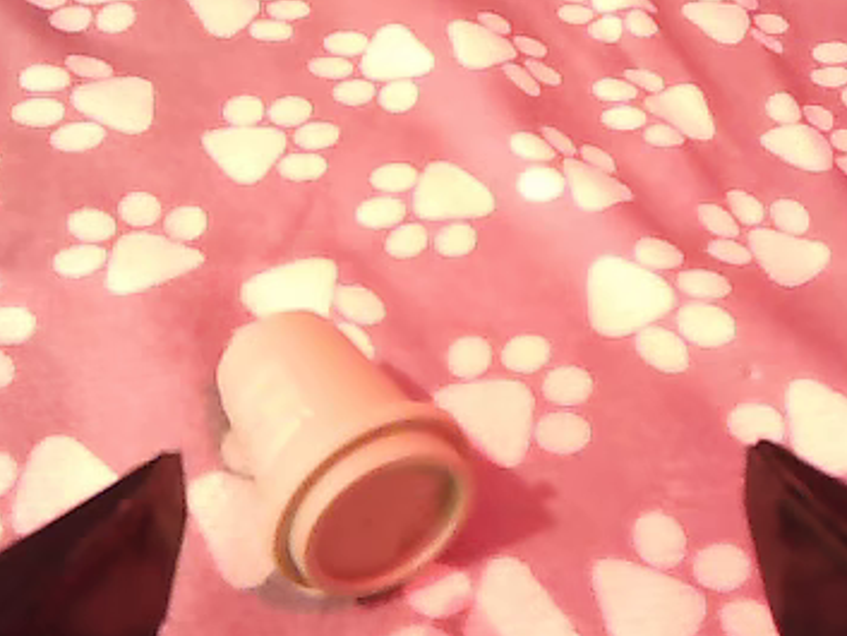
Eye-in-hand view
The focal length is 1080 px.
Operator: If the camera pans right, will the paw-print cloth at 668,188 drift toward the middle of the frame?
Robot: yes
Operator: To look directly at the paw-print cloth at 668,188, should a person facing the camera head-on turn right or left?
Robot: left
